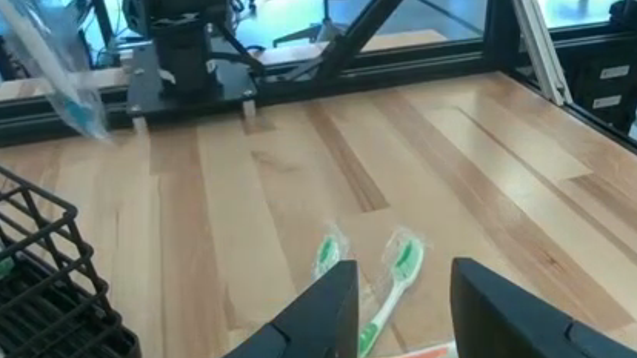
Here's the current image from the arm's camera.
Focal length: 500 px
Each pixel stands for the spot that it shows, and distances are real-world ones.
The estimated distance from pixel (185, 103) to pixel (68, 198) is 145 mm.
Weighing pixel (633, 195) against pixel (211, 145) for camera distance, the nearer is pixel (633, 195).
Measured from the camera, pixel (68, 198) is 413 mm away.
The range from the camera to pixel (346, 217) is 367 mm.
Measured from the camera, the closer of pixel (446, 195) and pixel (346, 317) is pixel (346, 317).
